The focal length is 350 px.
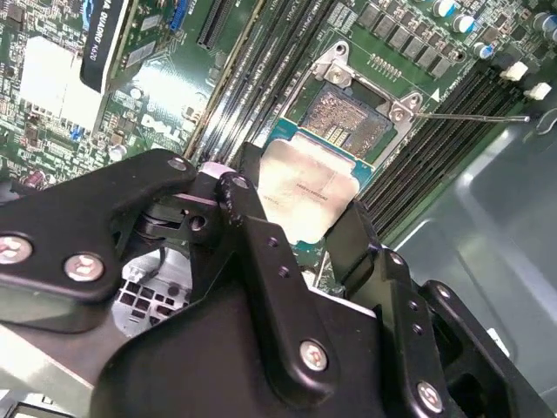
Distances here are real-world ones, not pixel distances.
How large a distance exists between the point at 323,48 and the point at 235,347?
0.596 feet

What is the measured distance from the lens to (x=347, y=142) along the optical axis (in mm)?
224

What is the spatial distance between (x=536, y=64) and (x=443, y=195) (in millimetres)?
95

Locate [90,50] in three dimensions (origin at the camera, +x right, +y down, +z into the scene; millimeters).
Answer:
(-74, -62, 134)

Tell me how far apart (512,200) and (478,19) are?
105 mm

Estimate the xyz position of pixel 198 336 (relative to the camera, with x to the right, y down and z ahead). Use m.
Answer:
(-0.014, 0.023, 0.062)

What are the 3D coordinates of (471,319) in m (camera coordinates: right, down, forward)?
(0.059, 0.034, 0.104)

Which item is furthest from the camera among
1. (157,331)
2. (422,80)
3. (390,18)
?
(422,80)

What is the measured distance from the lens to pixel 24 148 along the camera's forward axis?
23.5 centimetres

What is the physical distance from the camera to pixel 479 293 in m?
0.192

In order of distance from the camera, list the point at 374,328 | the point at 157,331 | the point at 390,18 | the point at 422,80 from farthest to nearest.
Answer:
the point at 422,80
the point at 390,18
the point at 374,328
the point at 157,331

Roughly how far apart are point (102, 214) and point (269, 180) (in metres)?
0.079

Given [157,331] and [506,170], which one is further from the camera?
[506,170]

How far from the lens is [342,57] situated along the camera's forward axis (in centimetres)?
19.9

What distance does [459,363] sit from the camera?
0.094m

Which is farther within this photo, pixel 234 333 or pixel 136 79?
pixel 136 79

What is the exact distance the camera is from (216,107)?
0.710ft

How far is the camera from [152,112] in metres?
0.221

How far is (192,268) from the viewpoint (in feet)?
0.348

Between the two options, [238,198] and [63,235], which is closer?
[63,235]

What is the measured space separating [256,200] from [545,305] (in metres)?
0.150

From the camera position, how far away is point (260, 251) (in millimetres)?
80

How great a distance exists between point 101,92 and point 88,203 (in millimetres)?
95
